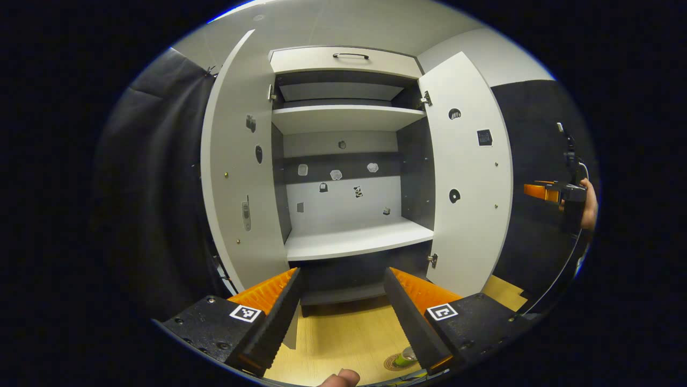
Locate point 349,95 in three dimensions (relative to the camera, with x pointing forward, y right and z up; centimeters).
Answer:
(60.6, 2.9, 47.6)

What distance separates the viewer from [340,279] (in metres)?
0.561

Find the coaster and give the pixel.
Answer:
(390, 363)

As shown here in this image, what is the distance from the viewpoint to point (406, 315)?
76mm

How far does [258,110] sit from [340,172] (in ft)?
1.442

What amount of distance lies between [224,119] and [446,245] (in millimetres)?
574

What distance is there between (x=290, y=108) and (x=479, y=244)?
608 mm

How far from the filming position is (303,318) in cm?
46.9

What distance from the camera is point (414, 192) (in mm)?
616

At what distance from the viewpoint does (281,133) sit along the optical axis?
1.909 feet

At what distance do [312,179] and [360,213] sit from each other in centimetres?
25.7

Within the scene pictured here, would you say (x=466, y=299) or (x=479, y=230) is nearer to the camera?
(x=466, y=299)

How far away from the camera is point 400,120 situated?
521 millimetres

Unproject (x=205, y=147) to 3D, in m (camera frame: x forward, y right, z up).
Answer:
(0.133, -0.146, 0.059)

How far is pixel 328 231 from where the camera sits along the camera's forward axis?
614 mm

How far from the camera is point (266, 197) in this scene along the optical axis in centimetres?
32.9

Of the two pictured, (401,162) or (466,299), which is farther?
(401,162)

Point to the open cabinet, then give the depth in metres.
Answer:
[349,161], 0.677 metres

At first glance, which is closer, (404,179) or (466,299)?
(466,299)
